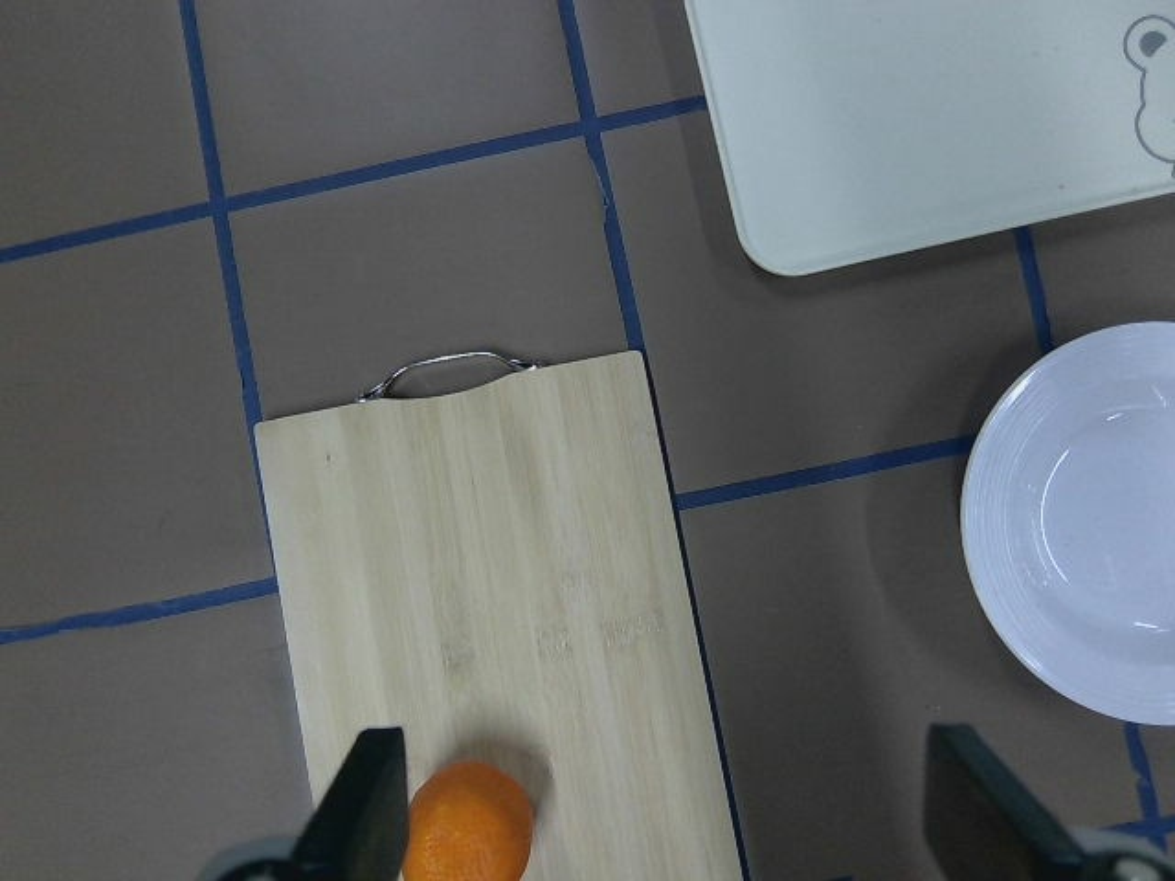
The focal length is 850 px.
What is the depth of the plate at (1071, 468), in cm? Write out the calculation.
True size ≈ 19.5 cm
Edges: (1068, 344), (1068, 696)
Apparent size = 696 - 344 = 352 px
Distance from the camera = focal length * true size / apparent size = 850 * 19.5 / 352 = 47.1 cm
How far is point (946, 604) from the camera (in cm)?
50.4
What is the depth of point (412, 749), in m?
0.506
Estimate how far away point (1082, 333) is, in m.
0.509
